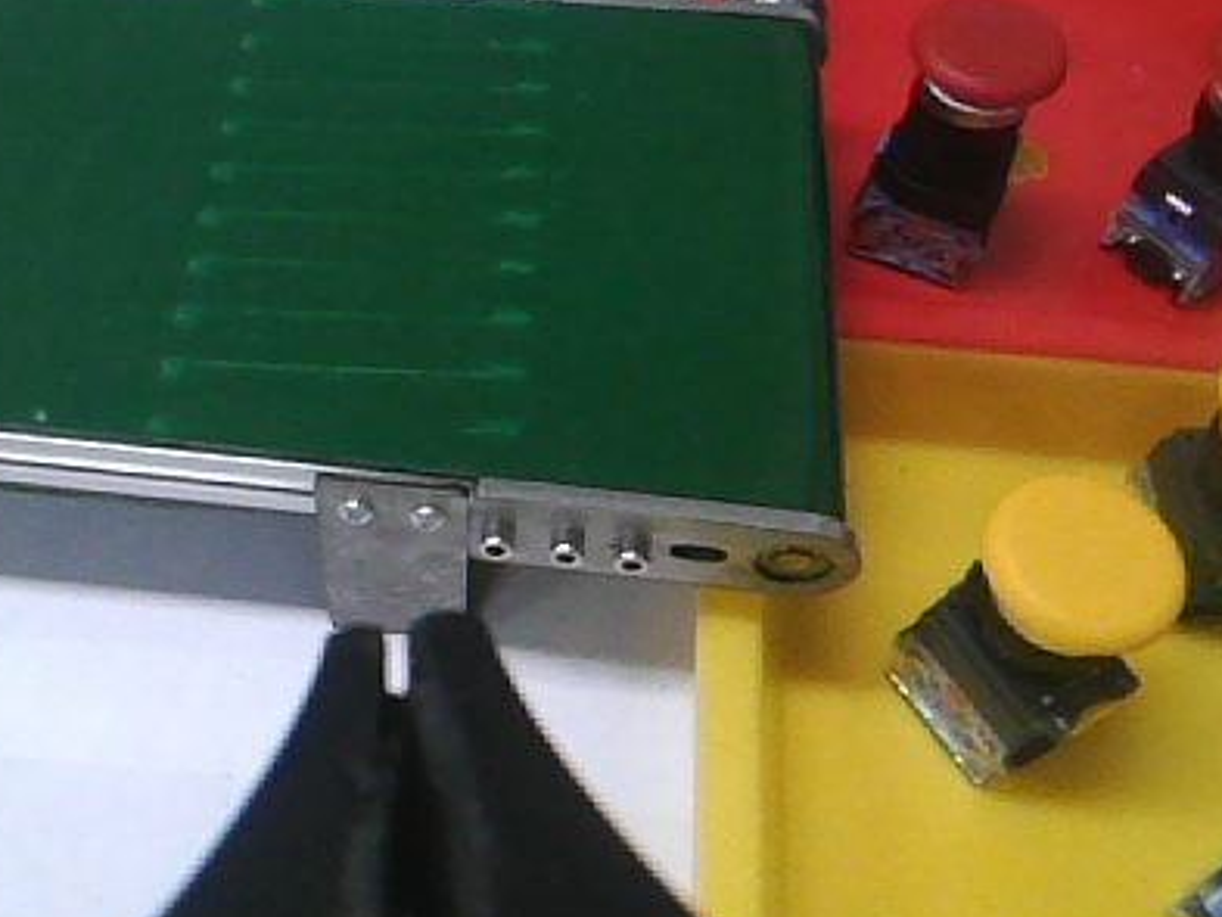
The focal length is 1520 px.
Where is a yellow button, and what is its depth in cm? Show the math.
Pixel: (1080, 561)
Opposite edges: (984, 565), (1183, 565)
Apparent size = 1183 − 984 = 199 px
Actual size ≈ 3.7 cm
Distance = focal length × actual size ÷ apparent size = 1520 × 3.7 ÷ 199 = 28.3 cm
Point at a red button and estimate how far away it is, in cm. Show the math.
Pixel: (993, 51)
Opposite edges: (915, 52), (1064, 52)
Apparent size = 1064 − 915 = 149 px
Actual size ≈ 3.5 cm
Distance = focal length × actual size ÷ apparent size = 1520 × 3.5 ÷ 149 = 35.7 cm
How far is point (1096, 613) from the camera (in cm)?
28.8
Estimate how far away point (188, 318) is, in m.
0.344
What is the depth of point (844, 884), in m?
0.332
